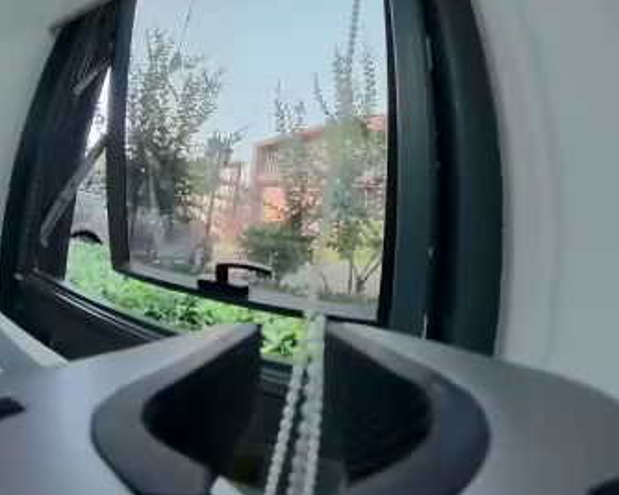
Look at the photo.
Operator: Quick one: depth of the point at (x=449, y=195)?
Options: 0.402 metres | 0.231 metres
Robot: 0.231 metres
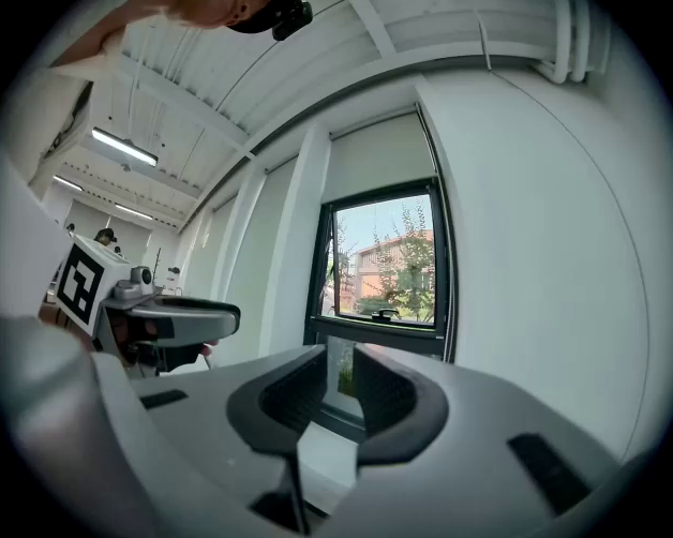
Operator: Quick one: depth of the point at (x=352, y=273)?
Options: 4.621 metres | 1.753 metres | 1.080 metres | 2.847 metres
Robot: 1.080 metres
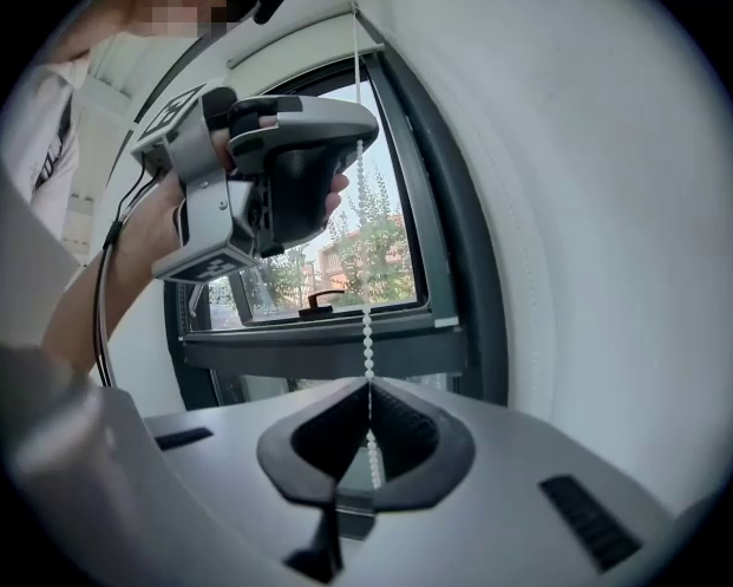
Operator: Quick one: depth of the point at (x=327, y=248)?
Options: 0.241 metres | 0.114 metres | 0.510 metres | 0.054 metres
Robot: 0.510 metres
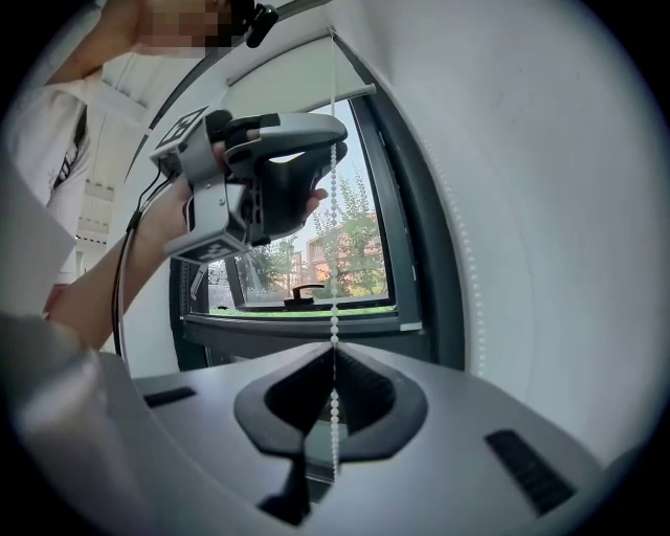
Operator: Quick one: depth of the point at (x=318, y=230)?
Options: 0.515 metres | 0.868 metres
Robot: 0.515 metres
